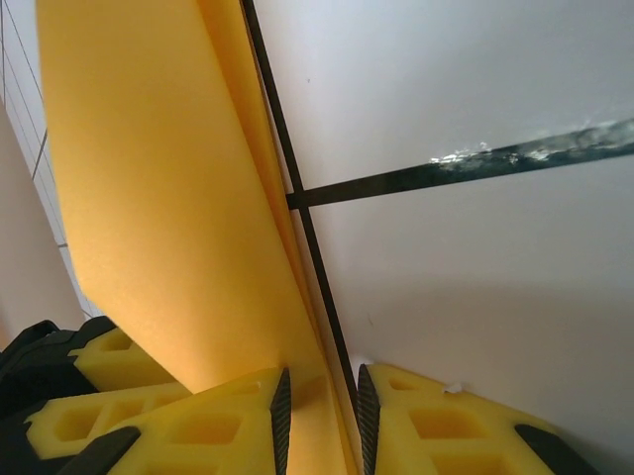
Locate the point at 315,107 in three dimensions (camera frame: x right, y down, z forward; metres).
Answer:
(0.000, -0.028, 0.081)

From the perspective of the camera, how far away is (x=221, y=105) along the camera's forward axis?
0.085 m

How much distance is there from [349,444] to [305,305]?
0.139 feet

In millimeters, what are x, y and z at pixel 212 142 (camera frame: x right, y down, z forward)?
(-23, -22, 86)

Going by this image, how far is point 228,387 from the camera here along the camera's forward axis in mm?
78

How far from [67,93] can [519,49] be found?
0.085 m

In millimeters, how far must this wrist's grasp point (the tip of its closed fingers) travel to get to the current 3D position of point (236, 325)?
26

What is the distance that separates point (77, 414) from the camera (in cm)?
10.3

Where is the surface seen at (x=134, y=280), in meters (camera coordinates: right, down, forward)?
(-0.043, 0.009, 0.092)

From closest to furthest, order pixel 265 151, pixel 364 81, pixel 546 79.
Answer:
pixel 546 79 < pixel 364 81 < pixel 265 151

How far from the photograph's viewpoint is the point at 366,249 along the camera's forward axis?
0.271 feet

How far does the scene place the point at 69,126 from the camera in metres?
0.083

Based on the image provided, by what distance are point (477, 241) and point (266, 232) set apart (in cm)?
4.7

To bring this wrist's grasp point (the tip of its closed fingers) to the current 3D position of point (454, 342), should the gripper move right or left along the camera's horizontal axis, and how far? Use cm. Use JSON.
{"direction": "right", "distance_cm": 2.4}

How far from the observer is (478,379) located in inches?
2.79

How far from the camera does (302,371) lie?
0.326 ft

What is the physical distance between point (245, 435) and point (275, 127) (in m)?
0.066

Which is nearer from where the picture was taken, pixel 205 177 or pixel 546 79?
pixel 546 79

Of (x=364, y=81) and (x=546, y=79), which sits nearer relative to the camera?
(x=546, y=79)

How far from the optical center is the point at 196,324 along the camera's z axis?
95mm

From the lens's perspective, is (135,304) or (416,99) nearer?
(416,99)

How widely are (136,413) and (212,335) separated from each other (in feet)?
0.108

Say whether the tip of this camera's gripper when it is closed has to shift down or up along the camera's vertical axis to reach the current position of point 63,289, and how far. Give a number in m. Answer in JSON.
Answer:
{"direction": "down", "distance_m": 0.039}

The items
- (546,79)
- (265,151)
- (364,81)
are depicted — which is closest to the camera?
(546,79)

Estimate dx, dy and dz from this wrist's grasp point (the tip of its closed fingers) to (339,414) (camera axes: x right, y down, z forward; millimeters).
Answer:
(4, 12, 13)

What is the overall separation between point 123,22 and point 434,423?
3.95 inches

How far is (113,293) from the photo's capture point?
0.305 ft
